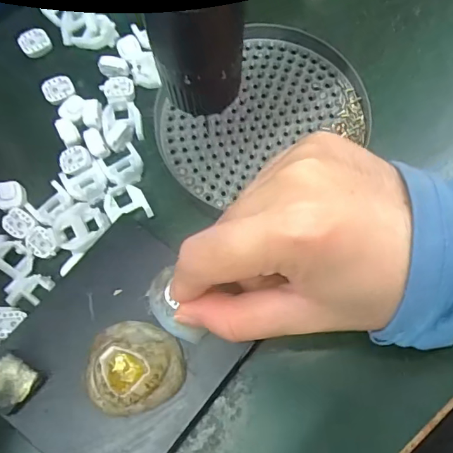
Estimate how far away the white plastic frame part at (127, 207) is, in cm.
25.6
